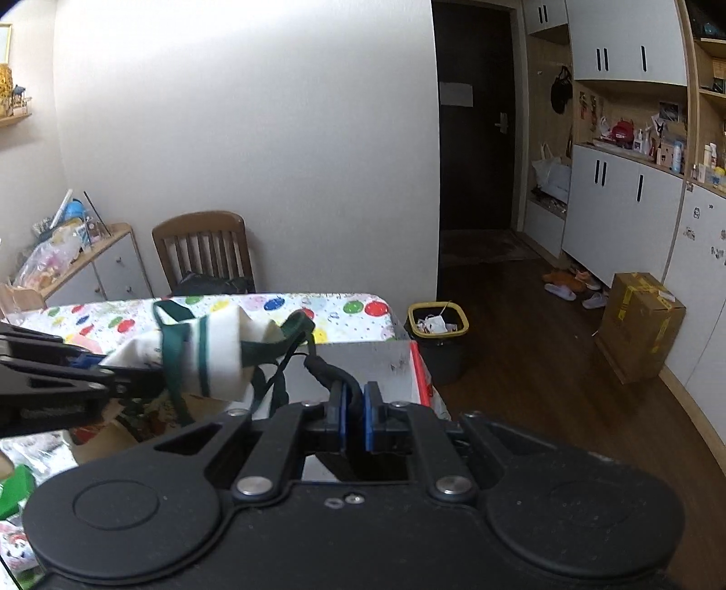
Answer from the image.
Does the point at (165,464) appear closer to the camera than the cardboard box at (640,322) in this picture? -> Yes.
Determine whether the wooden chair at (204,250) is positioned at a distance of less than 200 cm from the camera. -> Yes.
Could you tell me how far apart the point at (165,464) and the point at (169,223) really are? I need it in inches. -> Straight line: 51.5 in.
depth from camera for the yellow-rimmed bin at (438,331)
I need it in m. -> About 1.260 m from the camera.
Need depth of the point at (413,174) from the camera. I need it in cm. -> 111.6 cm, roughly.
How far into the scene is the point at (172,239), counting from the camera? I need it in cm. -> Its depth is about 118.5 cm.
